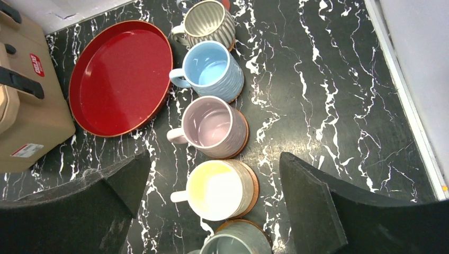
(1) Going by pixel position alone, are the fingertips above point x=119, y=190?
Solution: Yes.
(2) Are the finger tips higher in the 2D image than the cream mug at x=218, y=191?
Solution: Yes.
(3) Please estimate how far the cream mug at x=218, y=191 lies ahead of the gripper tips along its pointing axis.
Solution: 8.3cm.
